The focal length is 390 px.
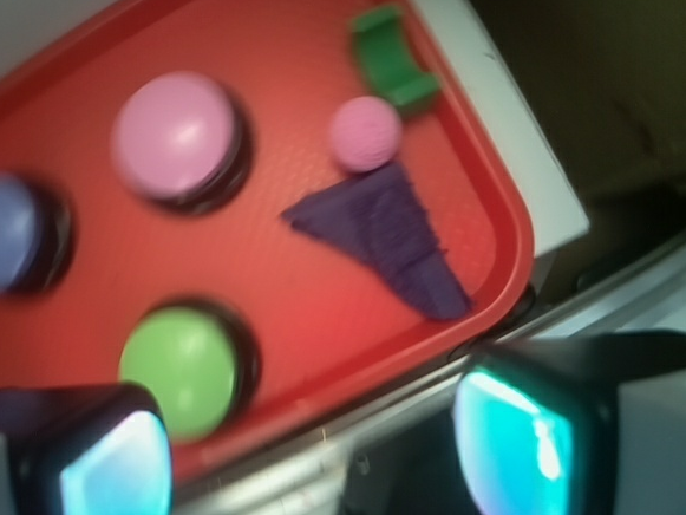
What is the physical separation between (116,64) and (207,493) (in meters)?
0.300

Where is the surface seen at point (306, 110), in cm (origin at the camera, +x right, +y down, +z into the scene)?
(-2.4, -9.7, 25.5)

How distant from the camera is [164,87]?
22.3 centimetres

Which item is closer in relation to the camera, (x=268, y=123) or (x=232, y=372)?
(x=232, y=372)

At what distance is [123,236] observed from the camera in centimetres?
25.2

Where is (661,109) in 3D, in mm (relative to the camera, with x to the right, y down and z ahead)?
(202, -94, 238)

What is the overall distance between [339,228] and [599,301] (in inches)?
6.59

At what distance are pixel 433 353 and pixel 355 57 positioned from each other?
0.195 meters

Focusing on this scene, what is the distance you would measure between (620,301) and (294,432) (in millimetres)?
218

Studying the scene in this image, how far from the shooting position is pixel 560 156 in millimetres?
271

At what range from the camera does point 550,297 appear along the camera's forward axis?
0.833ft

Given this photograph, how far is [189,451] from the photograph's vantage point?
9.18 inches

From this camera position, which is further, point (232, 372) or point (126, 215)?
point (126, 215)

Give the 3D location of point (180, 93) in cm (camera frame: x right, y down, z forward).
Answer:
(-9.6, -9.7, 22.2)

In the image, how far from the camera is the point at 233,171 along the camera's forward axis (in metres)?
0.237

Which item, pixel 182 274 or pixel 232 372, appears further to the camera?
pixel 182 274

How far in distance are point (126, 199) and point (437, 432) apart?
9.84 inches

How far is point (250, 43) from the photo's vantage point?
0.850ft

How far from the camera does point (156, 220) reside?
252 millimetres

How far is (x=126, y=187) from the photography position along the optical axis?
0.254m

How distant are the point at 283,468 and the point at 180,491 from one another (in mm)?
72
